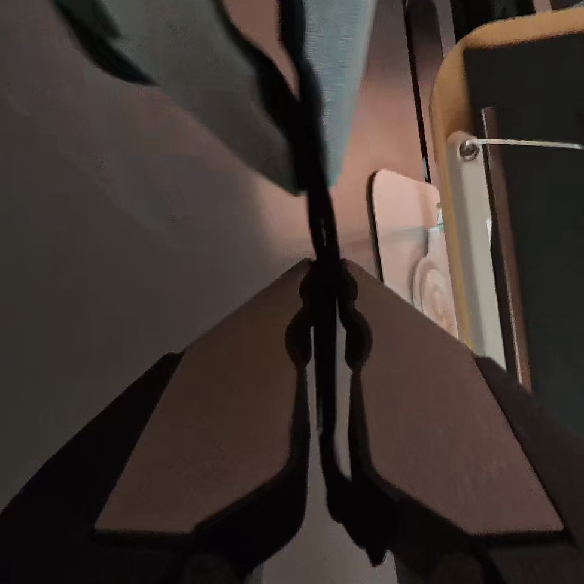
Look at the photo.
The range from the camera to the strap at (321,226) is 130mm.
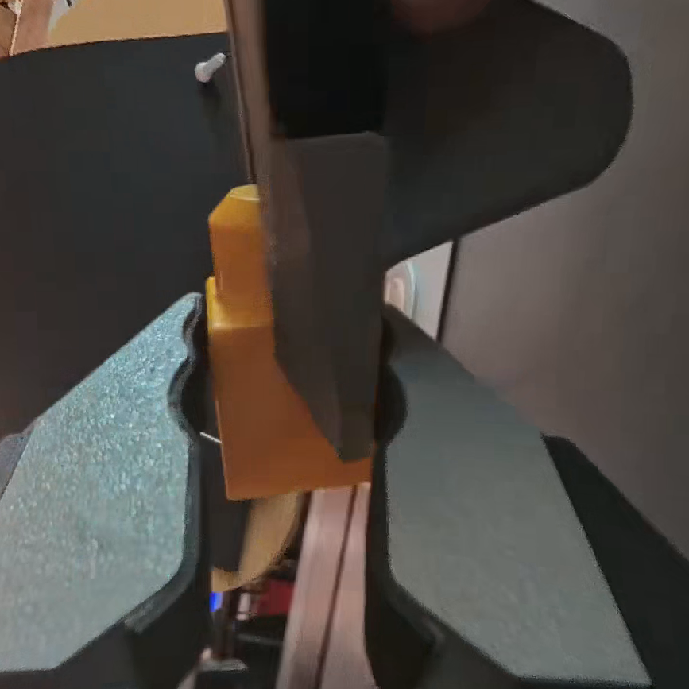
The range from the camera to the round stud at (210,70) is 350mm.
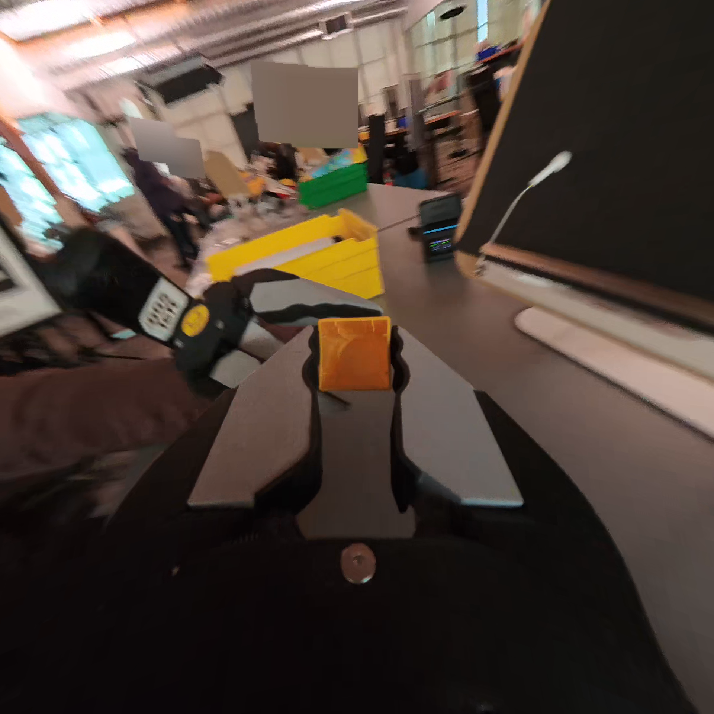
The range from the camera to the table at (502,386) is 279mm.
